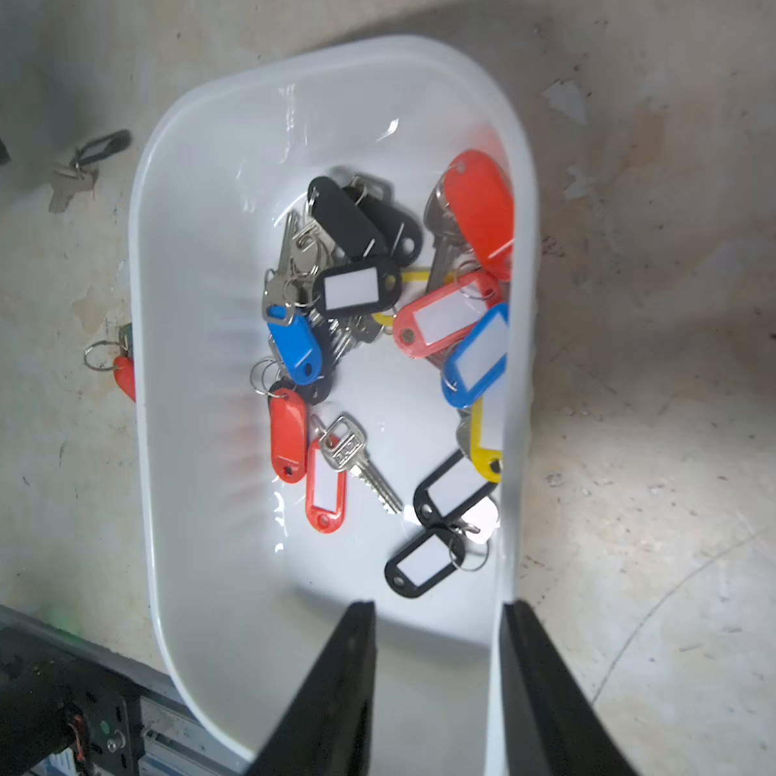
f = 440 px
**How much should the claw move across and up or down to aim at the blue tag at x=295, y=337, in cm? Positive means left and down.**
(+6.1, -1.1)

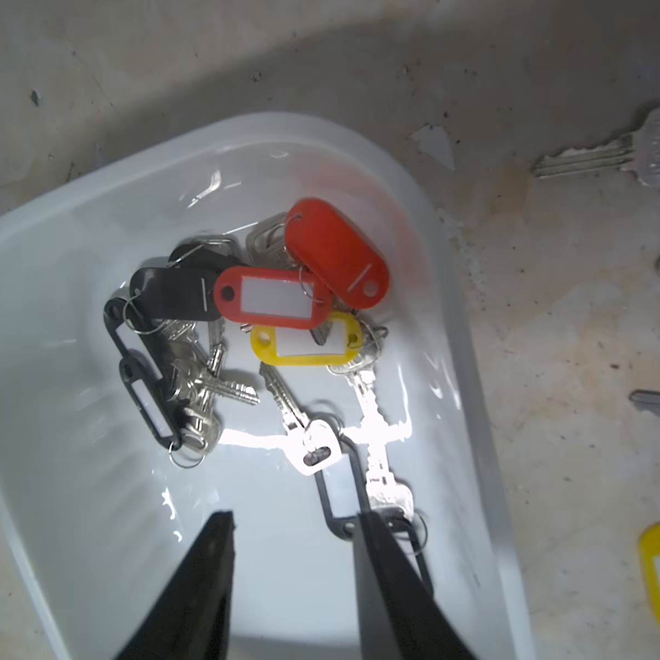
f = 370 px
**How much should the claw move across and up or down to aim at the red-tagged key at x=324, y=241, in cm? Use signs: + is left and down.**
(-1.7, -5.0)

